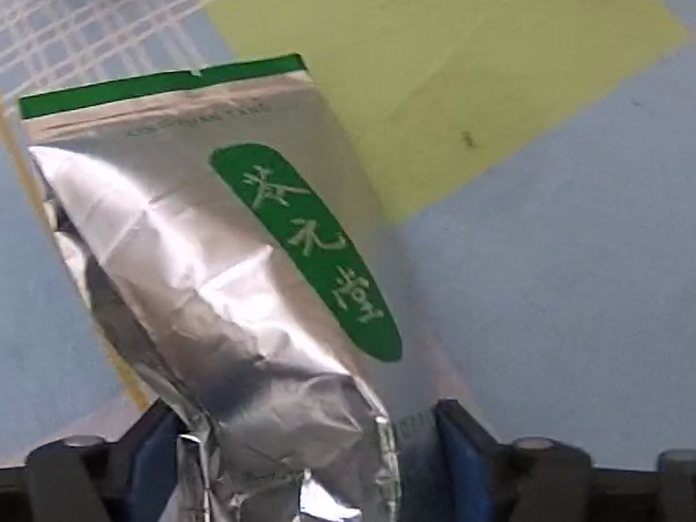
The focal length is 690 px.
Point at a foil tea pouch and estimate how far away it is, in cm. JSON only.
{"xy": [224, 243], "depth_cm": 12.9}
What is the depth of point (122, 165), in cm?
13.4
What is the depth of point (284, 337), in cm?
12.1
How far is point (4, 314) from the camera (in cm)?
18.0
